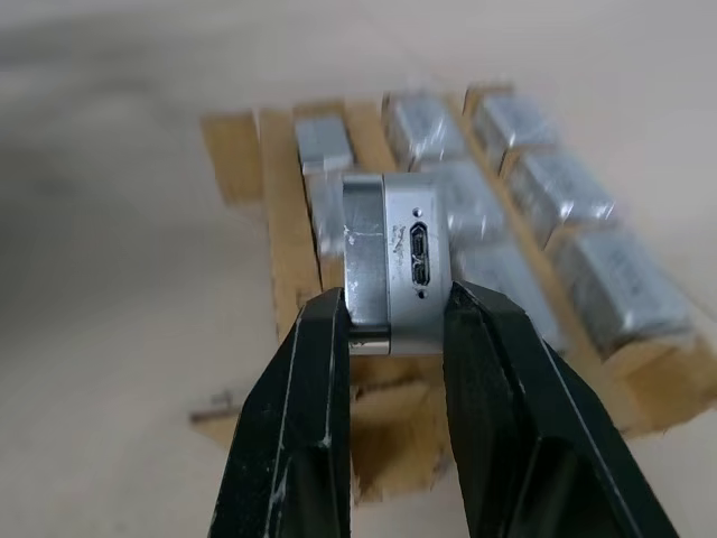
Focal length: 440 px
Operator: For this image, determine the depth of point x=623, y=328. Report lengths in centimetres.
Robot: 13.3
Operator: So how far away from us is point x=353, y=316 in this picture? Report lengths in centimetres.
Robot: 9.2
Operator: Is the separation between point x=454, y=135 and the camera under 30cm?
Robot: yes
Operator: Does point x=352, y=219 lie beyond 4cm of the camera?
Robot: yes
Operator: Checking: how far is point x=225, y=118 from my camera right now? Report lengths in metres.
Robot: 0.207
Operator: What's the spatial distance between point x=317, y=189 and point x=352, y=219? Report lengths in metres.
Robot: 0.078
